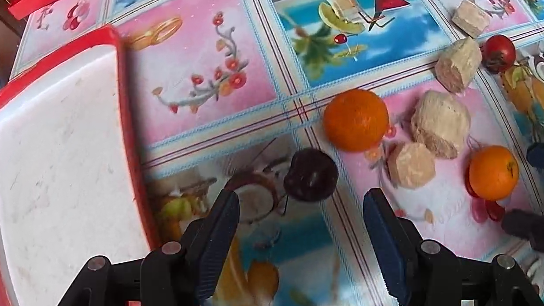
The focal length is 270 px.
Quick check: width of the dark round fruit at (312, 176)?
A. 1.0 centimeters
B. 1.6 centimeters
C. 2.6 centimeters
C.
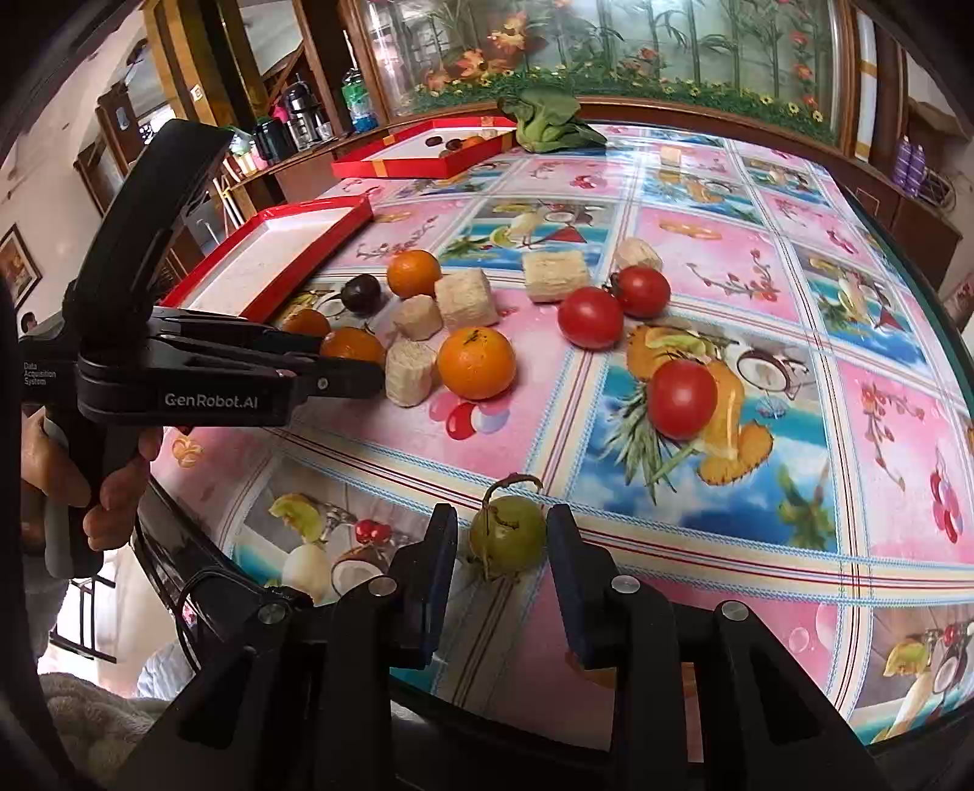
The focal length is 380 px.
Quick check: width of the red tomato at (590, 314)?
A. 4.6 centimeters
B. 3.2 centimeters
B.
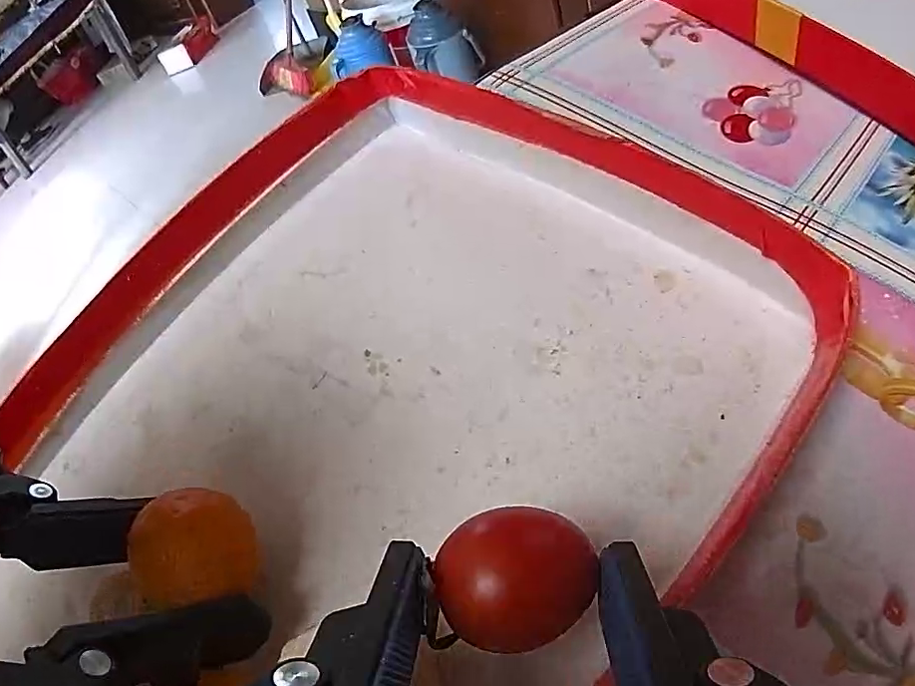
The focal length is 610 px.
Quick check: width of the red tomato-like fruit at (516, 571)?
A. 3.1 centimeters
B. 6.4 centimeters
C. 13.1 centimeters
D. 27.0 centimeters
A.
